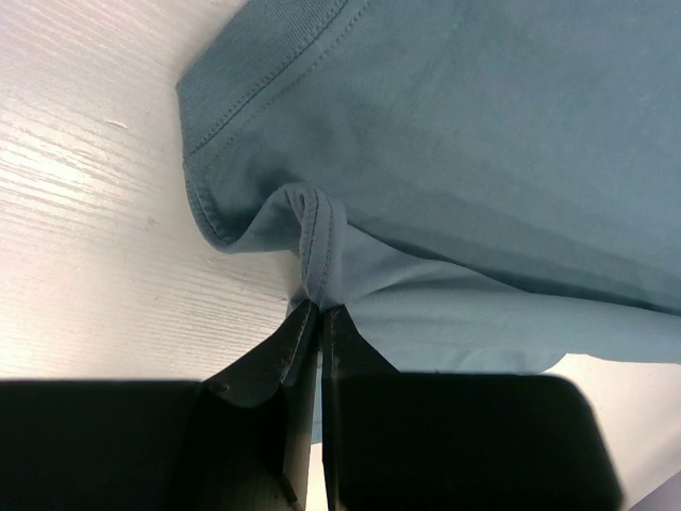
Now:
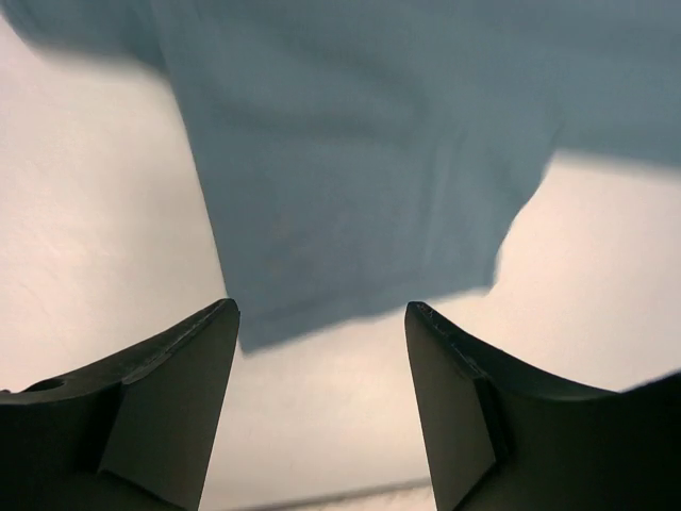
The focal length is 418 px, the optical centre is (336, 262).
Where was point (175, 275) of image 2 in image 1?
hidden
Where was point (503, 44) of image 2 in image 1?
[545, 276]
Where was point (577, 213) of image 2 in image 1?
hidden
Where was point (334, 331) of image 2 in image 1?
hidden
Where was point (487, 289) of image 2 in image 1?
hidden
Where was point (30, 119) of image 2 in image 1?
[176, 285]
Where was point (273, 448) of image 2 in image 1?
out of view
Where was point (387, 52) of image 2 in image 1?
[464, 273]
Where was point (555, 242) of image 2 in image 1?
hidden
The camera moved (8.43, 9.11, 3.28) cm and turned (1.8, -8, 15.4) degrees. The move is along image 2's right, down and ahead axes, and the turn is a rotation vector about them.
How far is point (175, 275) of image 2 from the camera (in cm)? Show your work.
Same point in image 1: hidden, so can't triangulate
Depth by eye: about 21.9 cm
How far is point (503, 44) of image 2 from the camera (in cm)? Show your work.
Same point in image 1: (545, 276)
Lens distortion: small
With the camera's turn undone = (545, 276) rotated by (-1.8, 8, -15.4) degrees = (621, 222)
Shift in y = 222 - 44 = 178 px
Pixels from centre = 222 - 262 = -40 px
Depth = (focal length * move down - pixels from centre * move ahead) / shift = (418 * 9.11 - (-40) * 3.28) / 178 = (3807.98 - (-131.2)) / 178 = 3939.18 / 178 = 22.1 cm
